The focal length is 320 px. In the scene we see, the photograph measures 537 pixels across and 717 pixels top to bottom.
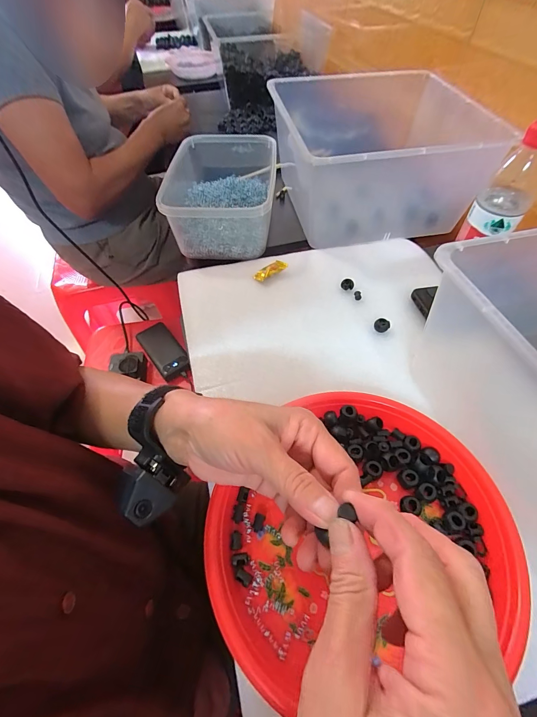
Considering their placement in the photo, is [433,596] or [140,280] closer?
[433,596]

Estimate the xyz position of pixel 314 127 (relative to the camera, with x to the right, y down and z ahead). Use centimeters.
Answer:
(10.3, -50.9, 71.6)

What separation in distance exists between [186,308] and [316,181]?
0.369m

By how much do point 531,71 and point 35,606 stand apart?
762mm

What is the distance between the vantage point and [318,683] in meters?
0.107

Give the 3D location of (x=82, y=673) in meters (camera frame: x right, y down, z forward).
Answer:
(-0.122, 0.208, 0.205)

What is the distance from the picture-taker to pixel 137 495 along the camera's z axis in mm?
210

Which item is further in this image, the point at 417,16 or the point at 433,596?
the point at 417,16

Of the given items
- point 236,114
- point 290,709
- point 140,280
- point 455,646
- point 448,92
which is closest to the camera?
point 455,646

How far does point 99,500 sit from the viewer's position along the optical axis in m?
0.268

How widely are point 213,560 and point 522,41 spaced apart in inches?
27.71

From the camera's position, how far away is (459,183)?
0.486 metres

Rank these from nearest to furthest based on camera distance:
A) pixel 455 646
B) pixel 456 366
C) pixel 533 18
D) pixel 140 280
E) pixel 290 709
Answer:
pixel 455 646 → pixel 290 709 → pixel 456 366 → pixel 533 18 → pixel 140 280

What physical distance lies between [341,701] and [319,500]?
7.4cm

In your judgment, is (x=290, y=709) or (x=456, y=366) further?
(x=456, y=366)

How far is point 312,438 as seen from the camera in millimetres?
198

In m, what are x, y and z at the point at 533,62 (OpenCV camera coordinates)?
(0.347, -0.385, 0.420)

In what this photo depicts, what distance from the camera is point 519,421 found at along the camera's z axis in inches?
11.79

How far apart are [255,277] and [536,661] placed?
46.5 cm

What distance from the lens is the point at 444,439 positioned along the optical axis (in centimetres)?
29.3

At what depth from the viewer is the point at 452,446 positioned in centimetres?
28.9

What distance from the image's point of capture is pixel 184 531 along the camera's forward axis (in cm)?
38.3

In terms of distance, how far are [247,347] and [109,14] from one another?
146.6cm
